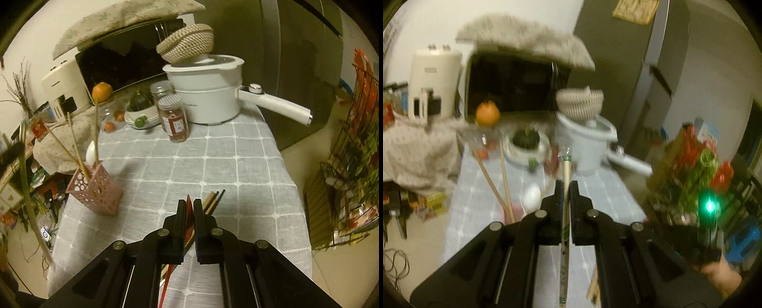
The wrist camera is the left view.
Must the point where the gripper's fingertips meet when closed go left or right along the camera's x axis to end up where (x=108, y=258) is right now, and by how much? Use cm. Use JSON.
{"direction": "left", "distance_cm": 4.4}

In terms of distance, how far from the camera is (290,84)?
0.378 m

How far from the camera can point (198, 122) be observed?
40.5 cm

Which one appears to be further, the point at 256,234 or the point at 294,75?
the point at 294,75

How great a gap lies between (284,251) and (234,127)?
336 millimetres

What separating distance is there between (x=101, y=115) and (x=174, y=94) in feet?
1.056

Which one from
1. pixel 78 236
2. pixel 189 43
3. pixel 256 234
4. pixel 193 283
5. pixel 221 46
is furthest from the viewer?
pixel 221 46

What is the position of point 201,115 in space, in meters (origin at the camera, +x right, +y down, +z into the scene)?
(0.031, -0.141, 0.384)

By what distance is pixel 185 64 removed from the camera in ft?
1.087

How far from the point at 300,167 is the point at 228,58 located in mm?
641

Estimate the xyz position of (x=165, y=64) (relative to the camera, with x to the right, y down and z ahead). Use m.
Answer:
(-0.104, -0.412, 0.476)

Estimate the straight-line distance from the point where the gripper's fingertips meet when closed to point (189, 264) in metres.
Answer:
0.139

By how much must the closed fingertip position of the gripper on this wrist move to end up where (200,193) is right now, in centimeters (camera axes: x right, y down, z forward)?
(1.8, 1.7, 15.3)

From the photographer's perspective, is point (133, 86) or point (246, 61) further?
point (133, 86)

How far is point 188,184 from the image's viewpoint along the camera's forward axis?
30.1cm

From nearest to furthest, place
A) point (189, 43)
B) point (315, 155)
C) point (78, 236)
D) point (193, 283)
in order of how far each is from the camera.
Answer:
point (193, 283), point (78, 236), point (189, 43), point (315, 155)

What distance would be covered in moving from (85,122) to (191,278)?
68.0 centimetres

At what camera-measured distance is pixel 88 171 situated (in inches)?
10.18

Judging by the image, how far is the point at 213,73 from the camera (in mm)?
283

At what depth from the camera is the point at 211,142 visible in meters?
0.368

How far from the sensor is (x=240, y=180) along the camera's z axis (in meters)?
0.286

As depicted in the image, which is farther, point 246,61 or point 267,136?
point 246,61

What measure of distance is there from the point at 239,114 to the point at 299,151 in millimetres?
558

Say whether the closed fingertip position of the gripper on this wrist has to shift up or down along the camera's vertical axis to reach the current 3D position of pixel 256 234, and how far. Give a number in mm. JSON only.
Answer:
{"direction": "down", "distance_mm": 78}

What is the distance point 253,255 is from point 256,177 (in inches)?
9.44

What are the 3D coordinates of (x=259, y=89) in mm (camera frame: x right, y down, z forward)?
(171, -194, 299)

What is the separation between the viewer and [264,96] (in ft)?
0.979
